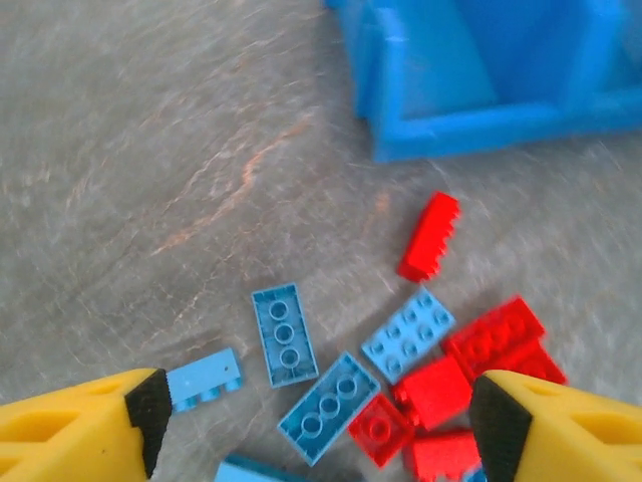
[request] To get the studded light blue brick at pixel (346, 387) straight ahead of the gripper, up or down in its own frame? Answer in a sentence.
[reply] For pointing at the studded light blue brick at pixel (346, 387), the required vertical shift in the end effector's frame is down.
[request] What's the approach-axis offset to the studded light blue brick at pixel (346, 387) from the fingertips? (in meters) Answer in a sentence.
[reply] Along the gripper's pointing direction, the studded light blue brick at pixel (346, 387) lies ahead of the fingertips by 0.120 m.
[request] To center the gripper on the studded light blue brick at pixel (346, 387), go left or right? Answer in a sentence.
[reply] To center on the studded light blue brick at pixel (346, 387), the arm must translate right.
